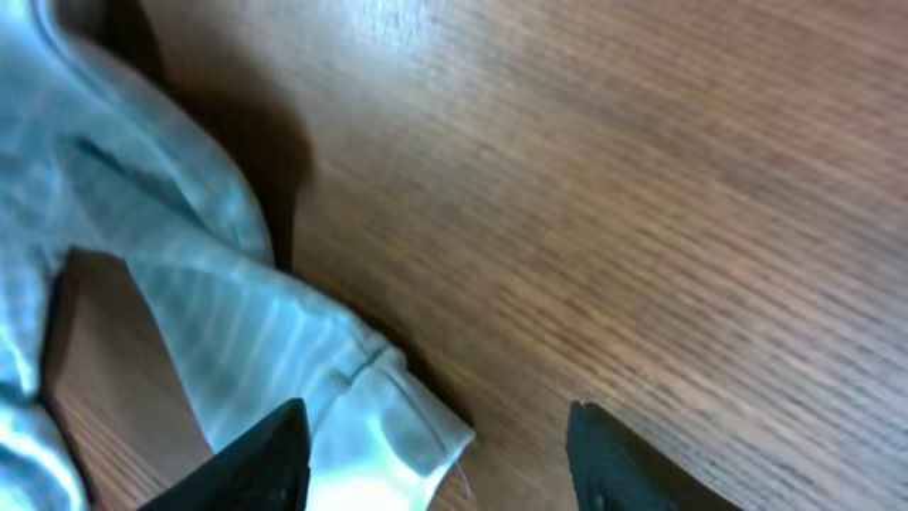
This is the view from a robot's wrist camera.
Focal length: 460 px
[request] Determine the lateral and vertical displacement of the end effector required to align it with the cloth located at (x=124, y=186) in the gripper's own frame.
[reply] 100 millimetres to the left and 32 millimetres up
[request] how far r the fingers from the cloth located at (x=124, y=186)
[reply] 123 millimetres
